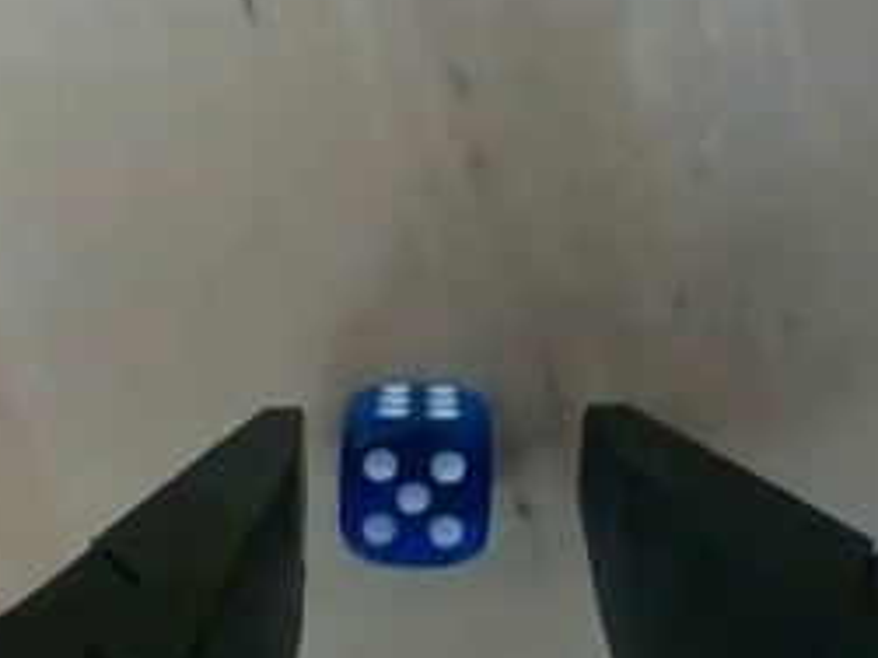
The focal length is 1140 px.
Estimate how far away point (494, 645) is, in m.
0.116
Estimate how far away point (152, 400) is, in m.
0.114
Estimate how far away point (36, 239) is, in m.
0.113
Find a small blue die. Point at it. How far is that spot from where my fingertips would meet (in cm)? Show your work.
Where the fingertips would meet: at (451, 447), depth ≈ 11.0 cm
Small blue die: at (411, 470), depth ≈ 10.6 cm
Forward = object depth − fingertip depth = 10.6 − 11.0 = -0.4 cm
Right of the fingertips ≈ -0.4 cm
Down from the fingertips ≈ 0.2 cm
Straight-line distance = √(forward² + right² + down²) = √((-0.4)² + (-0.4)² + 0.2²) = 0.6 cm
